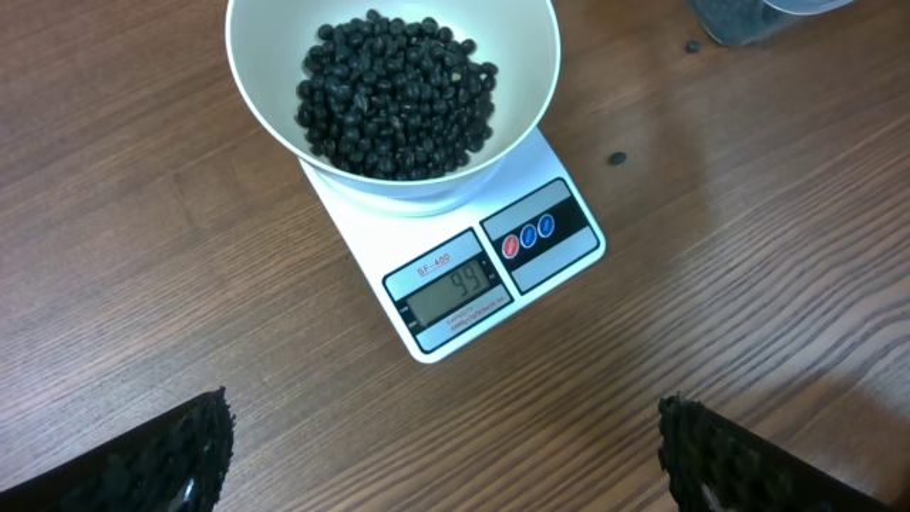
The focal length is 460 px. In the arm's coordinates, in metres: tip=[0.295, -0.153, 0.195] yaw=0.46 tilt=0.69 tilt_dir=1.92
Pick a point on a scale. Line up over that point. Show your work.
Scale: pixel (462, 253)
Spot straight below the gripper: (422, 383)
Error right in the picture: about 0.023 m
Error up in the picture: about 0.081 m
Picture right, in the arm's axes = (cos(yaw), sin(yaw)) = (cos(0.46), sin(0.46)) = (0.896, 0.444)
Picture up, in the arm's axes = (-sin(yaw), cos(yaw)) = (-0.444, 0.896)
Move = error right * picture right + error up * picture up = 0.023 * (0.896, 0.444) + 0.081 * (-0.444, 0.896) = (-0.015, 0.083) m
New position = tip + move = (0.295, -0.153) + (-0.015, 0.083) = (0.280, -0.070) m
Length of the move = sqrt((-0.015)^2 + 0.083^2) = 0.084 m
Lined up before the move (within 0.02 m)? 0.084 >= 0.02, so no
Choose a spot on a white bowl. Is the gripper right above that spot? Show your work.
White bowl: pixel (514, 29)
Spot straight below the gripper: (422, 383)
Error right in the picture: about 0.045 m
Error up in the picture: about 0.206 m
Picture right, in the arm's axes = (cos(yaw), sin(yaw)) = (cos(0.46), sin(0.46)) = (0.896, 0.444)
Picture up, in the arm's axes = (-sin(yaw), cos(yaw)) = (-0.444, 0.896)
Move = error right * picture right + error up * picture up = 0.045 * (0.896, 0.444) + 0.206 * (-0.444, 0.896) = (-0.051, 0.205) m
New position = tip + move = (0.295, -0.153) + (-0.051, 0.205) = (0.244, 0.052) m
Length of the move = sqrt((-0.051)^2 + 0.205^2) = 0.211 m
Lined up (within 0.02 m)? 0.211 >= 0.02, so no
